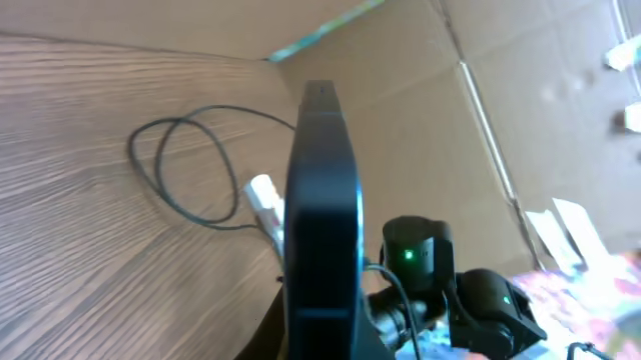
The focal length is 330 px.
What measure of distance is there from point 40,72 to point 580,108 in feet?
3.222

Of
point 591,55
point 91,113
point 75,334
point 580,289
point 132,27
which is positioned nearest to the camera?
point 75,334

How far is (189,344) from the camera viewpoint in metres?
0.384

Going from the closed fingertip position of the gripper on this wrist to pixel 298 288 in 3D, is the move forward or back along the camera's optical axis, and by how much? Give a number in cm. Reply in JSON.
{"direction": "back", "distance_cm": 3.9}

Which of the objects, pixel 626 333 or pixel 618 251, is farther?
pixel 626 333

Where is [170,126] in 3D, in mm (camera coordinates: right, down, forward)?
(-223, -80, 479)

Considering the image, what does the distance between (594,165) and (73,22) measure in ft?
3.359

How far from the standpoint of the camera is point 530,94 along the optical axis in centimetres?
76.1

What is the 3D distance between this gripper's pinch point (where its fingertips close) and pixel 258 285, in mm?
467

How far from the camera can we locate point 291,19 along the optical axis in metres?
0.668

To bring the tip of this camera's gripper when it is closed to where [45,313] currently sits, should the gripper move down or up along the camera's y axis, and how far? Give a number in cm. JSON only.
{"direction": "down", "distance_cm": 8.1}

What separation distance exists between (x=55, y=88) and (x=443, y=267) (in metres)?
0.453

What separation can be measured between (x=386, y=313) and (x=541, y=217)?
2.360ft

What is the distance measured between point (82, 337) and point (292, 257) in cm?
34.7

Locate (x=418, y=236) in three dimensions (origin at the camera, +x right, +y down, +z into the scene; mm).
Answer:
(95, 55, 318)

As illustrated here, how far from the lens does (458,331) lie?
12.38 inches

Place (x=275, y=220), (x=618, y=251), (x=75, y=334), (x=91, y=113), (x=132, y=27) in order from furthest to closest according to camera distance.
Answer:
(x=618, y=251), (x=275, y=220), (x=132, y=27), (x=91, y=113), (x=75, y=334)

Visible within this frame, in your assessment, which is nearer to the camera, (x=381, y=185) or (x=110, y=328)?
(x=110, y=328)

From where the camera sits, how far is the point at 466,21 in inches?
29.60

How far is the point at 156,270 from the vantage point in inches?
15.00

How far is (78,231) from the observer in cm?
32.1

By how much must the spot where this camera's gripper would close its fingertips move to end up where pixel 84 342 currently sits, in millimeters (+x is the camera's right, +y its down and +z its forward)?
(-215, 114, 198)

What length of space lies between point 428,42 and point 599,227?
2.068 feet

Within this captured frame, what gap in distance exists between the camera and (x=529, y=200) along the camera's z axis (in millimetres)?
831

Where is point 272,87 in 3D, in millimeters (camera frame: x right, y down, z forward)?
(-125, -241, 842)

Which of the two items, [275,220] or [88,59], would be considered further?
[275,220]

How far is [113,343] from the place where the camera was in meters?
0.314
